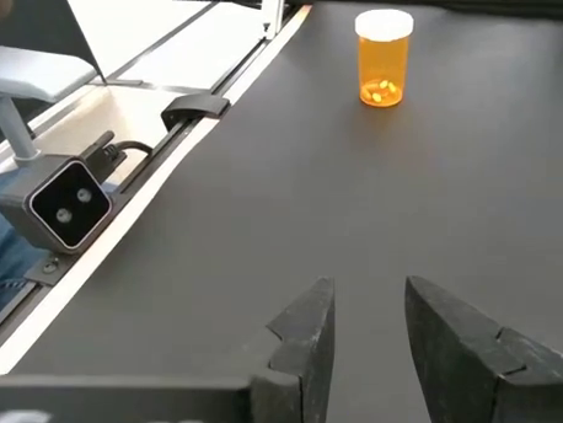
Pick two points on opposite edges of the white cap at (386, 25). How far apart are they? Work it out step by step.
Actual span ~ 4.5 cm
Endpoints: (355, 25), (413, 25)
Span in pixels = 413 - 355 = 58 px
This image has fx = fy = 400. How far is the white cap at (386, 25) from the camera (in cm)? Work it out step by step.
Distance = focal length * actual span / span in pixels = 400 * 4.5 / 58 = 31.0 cm
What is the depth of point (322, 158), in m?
0.306
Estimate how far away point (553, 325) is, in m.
0.204
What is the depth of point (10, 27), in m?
1.681
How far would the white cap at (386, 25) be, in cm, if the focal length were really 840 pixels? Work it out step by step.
Distance = focal length * actual span / span in pixels = 840 * 4.5 / 58 = 65.2 cm
